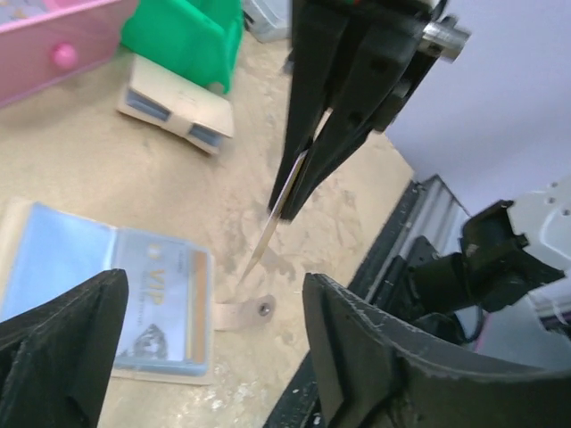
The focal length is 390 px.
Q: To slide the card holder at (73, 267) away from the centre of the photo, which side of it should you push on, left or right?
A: Right.
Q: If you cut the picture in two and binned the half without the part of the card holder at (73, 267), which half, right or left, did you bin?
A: Right.
